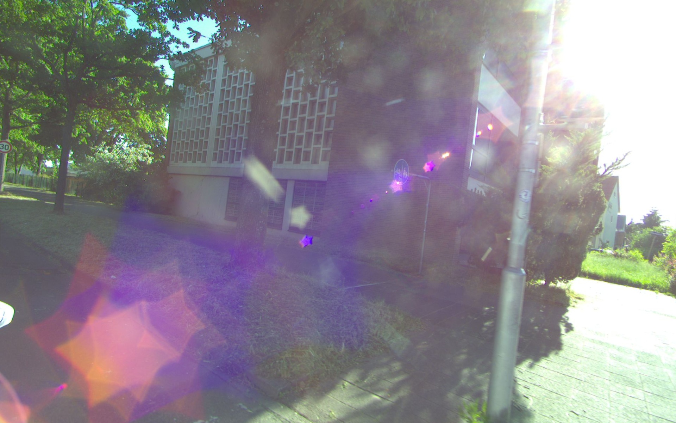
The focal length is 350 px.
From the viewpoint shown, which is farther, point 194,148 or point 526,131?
point 194,148

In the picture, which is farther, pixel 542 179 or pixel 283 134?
pixel 283 134

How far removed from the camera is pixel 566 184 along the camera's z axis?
8279 mm

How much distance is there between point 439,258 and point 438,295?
4241 millimetres

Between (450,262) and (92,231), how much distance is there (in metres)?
10.3

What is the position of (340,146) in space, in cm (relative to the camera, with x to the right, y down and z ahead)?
(6, -295, 1425)

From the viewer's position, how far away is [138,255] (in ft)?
23.0

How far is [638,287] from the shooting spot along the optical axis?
12.8 m

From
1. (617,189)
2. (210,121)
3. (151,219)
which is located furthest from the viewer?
(617,189)

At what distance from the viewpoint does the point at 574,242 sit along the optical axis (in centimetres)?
836

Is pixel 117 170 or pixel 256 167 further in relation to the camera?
pixel 117 170

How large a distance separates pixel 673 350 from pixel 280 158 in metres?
14.9

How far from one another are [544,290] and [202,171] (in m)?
18.5

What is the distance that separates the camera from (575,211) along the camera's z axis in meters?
8.51

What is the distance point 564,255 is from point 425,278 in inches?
134

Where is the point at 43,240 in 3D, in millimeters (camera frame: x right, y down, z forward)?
(-6997, 448, 8201)

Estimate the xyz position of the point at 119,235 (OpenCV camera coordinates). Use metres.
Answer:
(-5.92, 0.39, 9.37)

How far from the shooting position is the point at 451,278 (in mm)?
9115

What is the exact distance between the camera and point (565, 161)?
7.49 metres

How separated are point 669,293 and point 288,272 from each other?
1302 centimetres

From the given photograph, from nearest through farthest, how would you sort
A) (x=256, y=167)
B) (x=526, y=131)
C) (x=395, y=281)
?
(x=526, y=131) → (x=256, y=167) → (x=395, y=281)

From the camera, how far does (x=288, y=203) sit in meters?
16.2

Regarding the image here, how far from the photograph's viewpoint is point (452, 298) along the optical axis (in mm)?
7220
